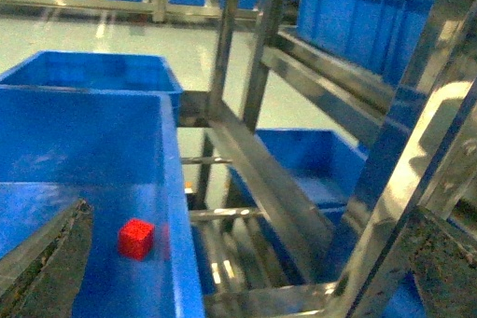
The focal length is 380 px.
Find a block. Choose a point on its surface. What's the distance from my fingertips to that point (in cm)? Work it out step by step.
Where the fingertips would meet: at (249, 217), depth ~ 10.1 cm
Block: at (137, 239), depth ~ 47.4 cm
Forward = object depth - fingertip depth = 47.4 - 10.1 = 37.3 cm
Right of the fingertips ~ -10.8 cm
Down from the fingertips ~ 11.2 cm
Straight-line distance = sqrt(forward**2 + right**2 + down**2) = sqrt(37.3**2 + (-10.8)**2 + 11.2**2) = 40.4 cm
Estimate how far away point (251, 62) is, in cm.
99.3
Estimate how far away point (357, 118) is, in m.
0.573
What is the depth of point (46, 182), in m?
0.637
